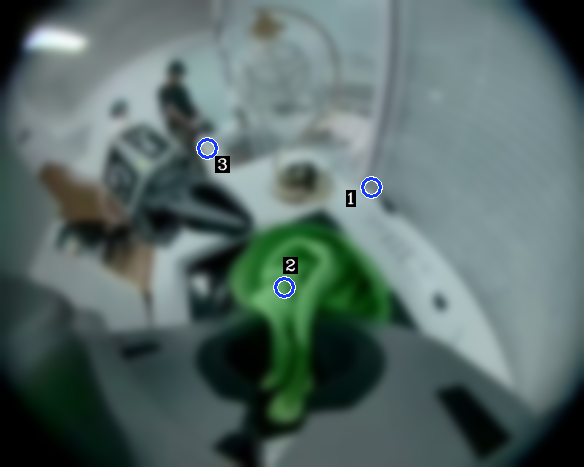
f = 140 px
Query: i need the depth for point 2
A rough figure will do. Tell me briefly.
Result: The camera is separated from point 2 by 4 inches.
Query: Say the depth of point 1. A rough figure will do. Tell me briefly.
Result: The camera sees point 1 at a depth of 14 inches.
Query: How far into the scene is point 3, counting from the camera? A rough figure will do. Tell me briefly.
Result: Along the camera's viewing axis, point 3 is 27 inches out.
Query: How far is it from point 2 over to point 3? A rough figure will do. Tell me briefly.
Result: The distance separating point 2 and point 3 is roughly 37 inches.
